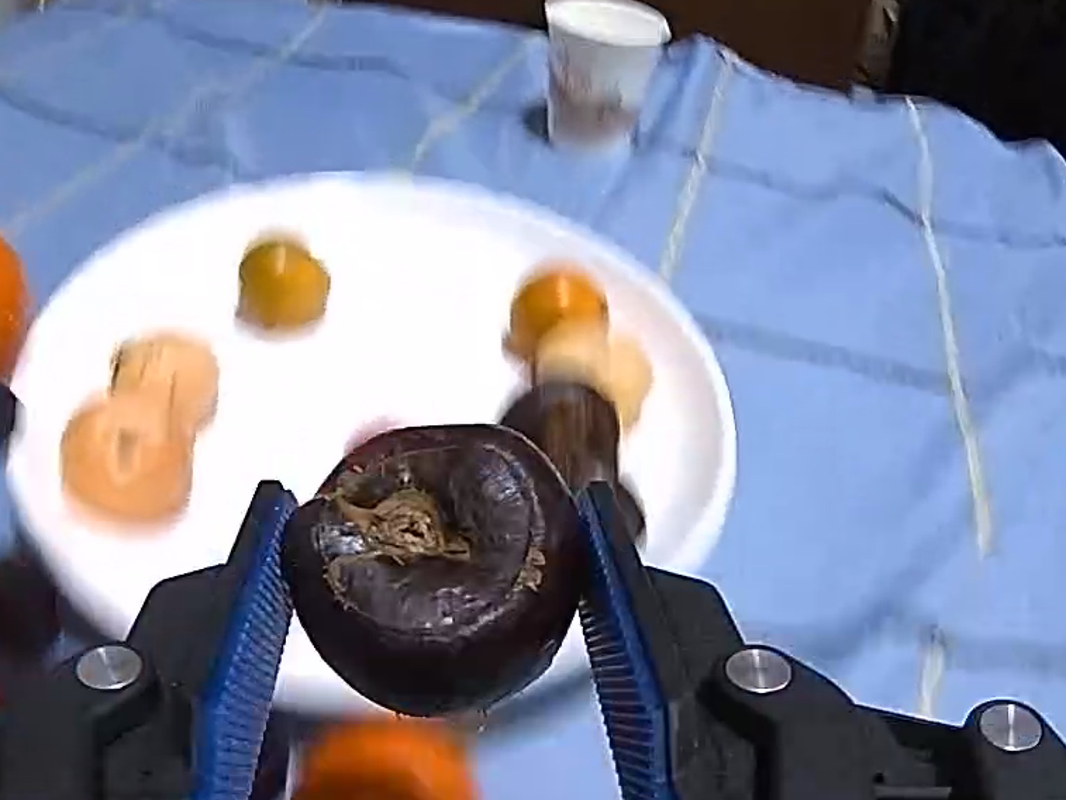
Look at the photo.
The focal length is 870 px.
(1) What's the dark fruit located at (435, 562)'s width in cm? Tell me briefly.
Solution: For the dark fruit located at (435, 562), the width is 4.0 cm.
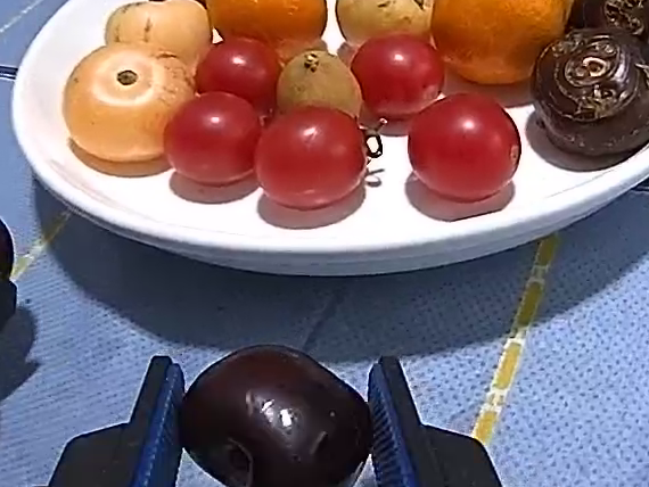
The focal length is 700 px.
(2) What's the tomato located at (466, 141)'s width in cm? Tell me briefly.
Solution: For the tomato located at (466, 141), the width is 2.9 cm.
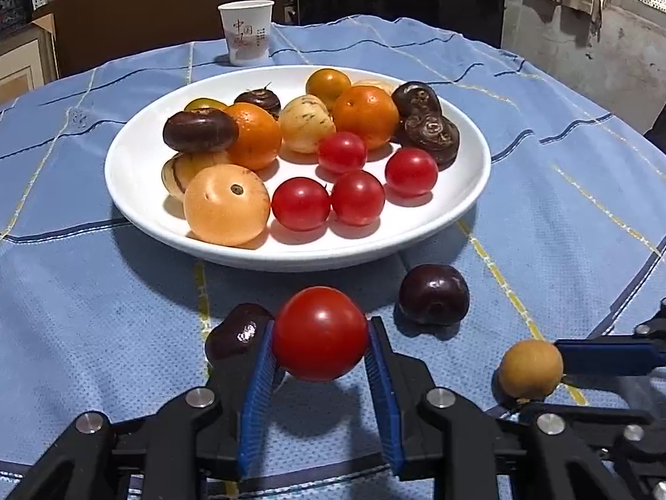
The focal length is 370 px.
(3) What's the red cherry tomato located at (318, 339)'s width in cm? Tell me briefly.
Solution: For the red cherry tomato located at (318, 339), the width is 2.8 cm.
